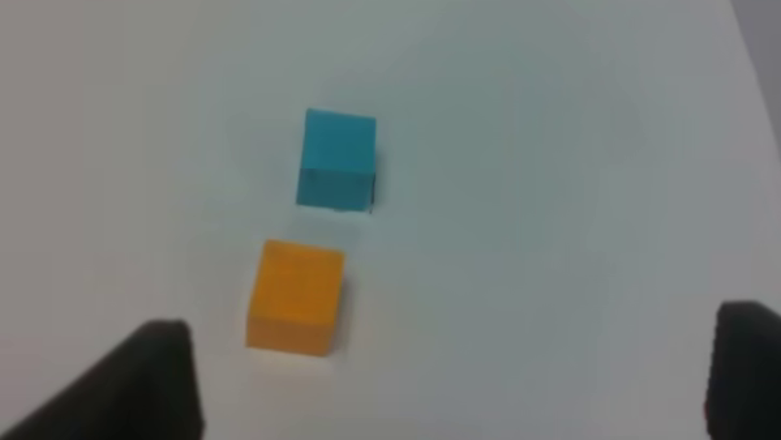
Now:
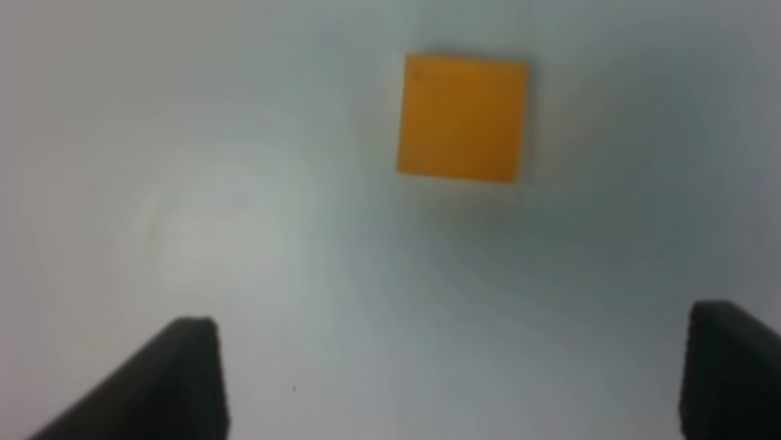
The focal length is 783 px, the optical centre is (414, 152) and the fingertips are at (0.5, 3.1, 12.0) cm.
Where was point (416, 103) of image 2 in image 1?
[268, 268]
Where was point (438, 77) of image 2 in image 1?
[285, 254]
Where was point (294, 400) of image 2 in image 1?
out of view
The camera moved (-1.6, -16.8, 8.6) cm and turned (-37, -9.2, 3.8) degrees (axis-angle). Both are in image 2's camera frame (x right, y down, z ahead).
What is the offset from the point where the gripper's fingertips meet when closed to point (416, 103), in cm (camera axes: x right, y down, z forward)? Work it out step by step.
Same point in image 1: (268, 268)
Lens distortion: small
Corrected for the turn = (268, 268) rotated by (37, 9.2, -3.8) degrees = (380, -266)
Parallax in y = -266 - 103 = -369 px
Pixels from centre = -266 - 152 = -418 px
Depth = (focal length × move down - pixels from centre × move ahead) / parallax = (783 × (-16.8) - (-418) × 8.6) / (-369) = (-13154.4 - (-3594.8)) / (-369) = -9559.6 / (-369) = 25.9 cm
Right of the camera = (x - centre x) × depth / focal length = (416 - 414) × 25.9 / 783 = 0.1 cm
Down from the camera = (y - centre y) × depth / focal length = (103 - 152) × 25.9 / 783 = -1.6 cm
Offset = (right, down, depth) - fingertips = (0.1, -1.6, 25.9) - (0.5, 3.1, 12.0) = (-0.4, -4.7, 13.9) cm
Is that point where the fingertips would close? no
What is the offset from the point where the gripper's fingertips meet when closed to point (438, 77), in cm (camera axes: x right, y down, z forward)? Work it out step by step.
Same point in image 1: (285, 254)
Lens distortion: small
Corrected for the turn = (285, 254) rotated by (37, 9.2, -3.8) degrees = (397, -285)
Parallax in y = -285 - 77 = -362 px
Pixels from centre = -285 - 152 = -437 px
Depth = (focal length × move down - pixels from centre × move ahead) / parallax = (783 × (-16.8) - (-437) × 8.6) / (-362) = (-13154.4 - (-3758.2)) / (-362) = -9396.2 / (-362) = 26.0 cm
Right of the camera = (x - centre x) × depth / focal length = (438 - 414) × 26.0 / 783 = 0.8 cm
Down from the camera = (y - centre y) × depth / focal length = (77 - 152) × 26.0 / 783 = -2.5 cm
Offset = (right, down, depth) - fingertips = (0.8, -2.5, 26.0) - (0.5, 3.1, 12.0) = (0.3, -5.6, 14.0) cm
Is that point where the fingertips would close? no
